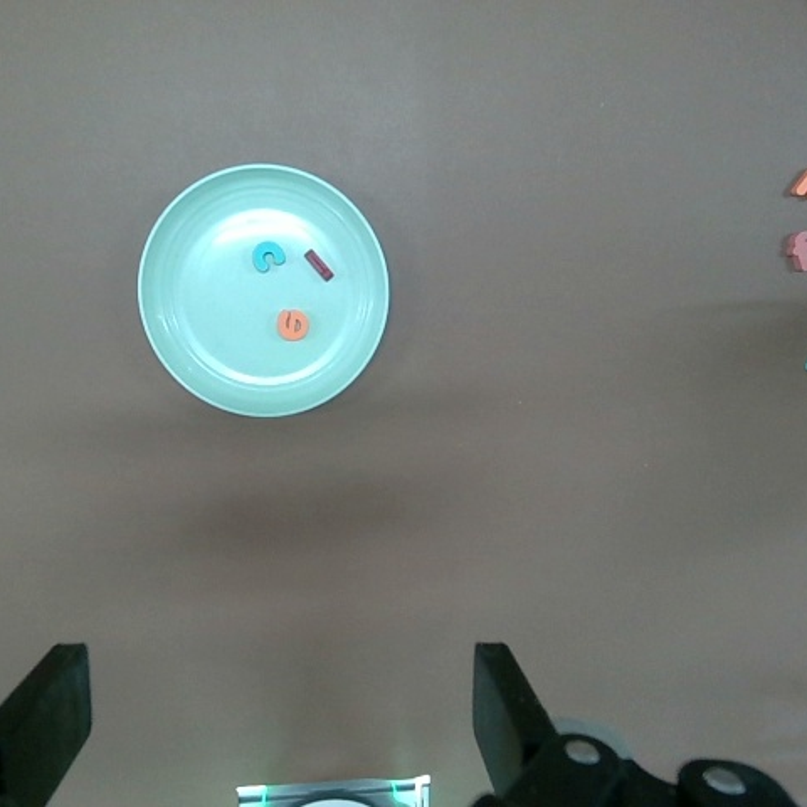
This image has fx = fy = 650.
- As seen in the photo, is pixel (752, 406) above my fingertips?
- yes
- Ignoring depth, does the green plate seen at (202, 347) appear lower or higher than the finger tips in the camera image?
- higher
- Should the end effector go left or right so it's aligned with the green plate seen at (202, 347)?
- left
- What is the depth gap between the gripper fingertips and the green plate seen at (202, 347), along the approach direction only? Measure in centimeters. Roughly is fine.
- 38 cm
